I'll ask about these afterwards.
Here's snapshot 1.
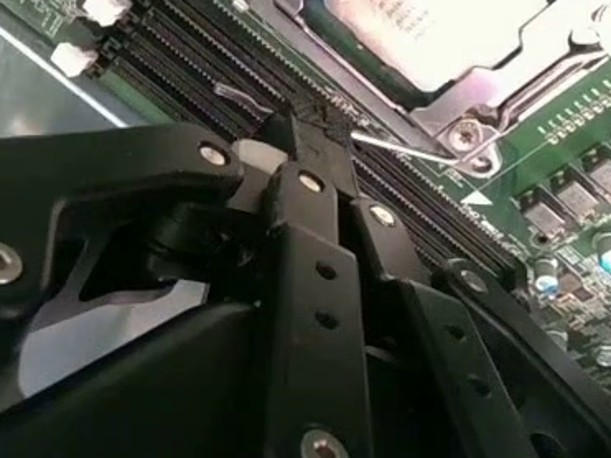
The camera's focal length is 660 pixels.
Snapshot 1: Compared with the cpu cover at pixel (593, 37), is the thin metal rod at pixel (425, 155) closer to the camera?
No.

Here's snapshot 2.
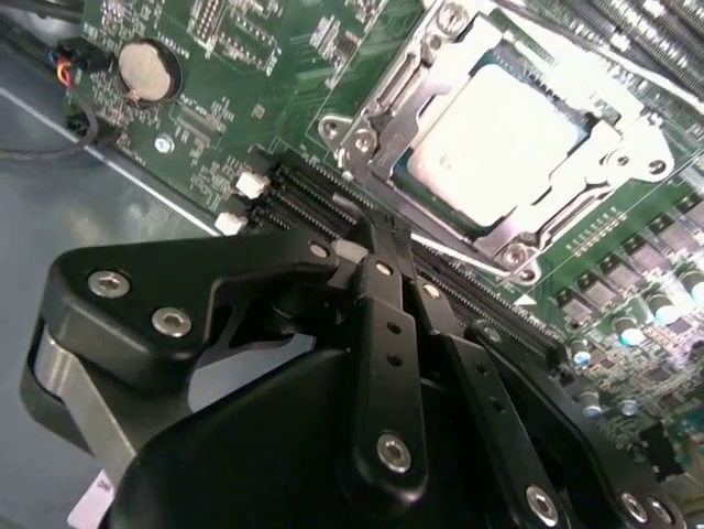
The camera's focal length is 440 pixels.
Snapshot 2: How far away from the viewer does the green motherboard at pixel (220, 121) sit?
16.5 cm.

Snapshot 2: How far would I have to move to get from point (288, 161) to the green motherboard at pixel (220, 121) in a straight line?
3.1 cm.

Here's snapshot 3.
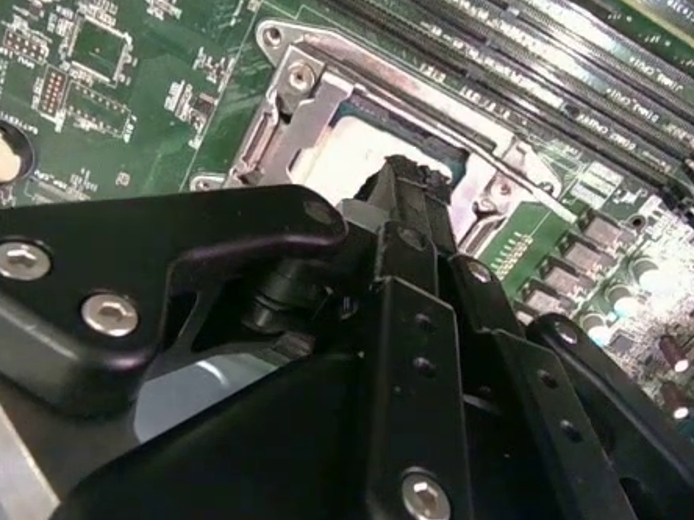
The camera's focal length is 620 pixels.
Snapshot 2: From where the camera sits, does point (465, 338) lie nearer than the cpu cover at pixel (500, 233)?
Yes.

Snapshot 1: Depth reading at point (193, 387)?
7.3 cm.

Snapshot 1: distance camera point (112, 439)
6.3 cm.

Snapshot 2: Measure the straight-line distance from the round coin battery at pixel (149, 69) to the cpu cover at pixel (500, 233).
13.8 cm.

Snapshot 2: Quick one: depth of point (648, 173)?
14.1 cm.

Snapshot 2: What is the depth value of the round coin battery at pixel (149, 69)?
15.3 cm.

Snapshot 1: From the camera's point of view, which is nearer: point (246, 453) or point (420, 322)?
Point (246, 453).

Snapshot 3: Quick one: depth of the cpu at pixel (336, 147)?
18.3 cm.

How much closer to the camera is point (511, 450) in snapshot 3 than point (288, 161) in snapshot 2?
7.5 cm.

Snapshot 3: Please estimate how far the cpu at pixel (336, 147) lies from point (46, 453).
13.3 cm.

